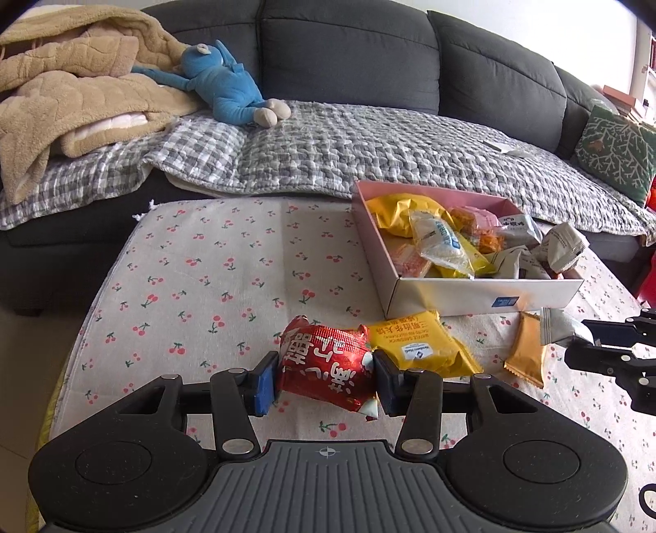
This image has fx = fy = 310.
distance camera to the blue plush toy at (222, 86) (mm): 553
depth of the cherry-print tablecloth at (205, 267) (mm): 299
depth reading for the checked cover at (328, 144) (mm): 450
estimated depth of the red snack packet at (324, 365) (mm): 122
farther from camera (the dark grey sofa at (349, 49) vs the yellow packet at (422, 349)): dark grey sofa
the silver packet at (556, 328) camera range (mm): 166
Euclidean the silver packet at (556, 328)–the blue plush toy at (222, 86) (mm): 727
